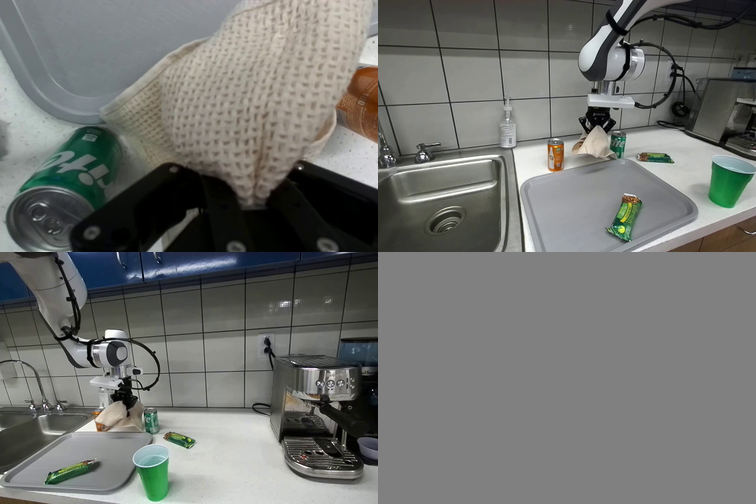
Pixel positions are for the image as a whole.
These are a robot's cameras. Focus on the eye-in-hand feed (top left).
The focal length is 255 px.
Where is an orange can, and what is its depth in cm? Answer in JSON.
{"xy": [371, 105], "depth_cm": 18.4}
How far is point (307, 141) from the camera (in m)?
0.103
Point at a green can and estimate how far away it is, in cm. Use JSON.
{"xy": [75, 168], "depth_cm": 16.6}
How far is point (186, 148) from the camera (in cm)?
11.8
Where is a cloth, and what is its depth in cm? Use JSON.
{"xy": [247, 97], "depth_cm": 10.7}
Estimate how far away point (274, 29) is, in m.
0.115
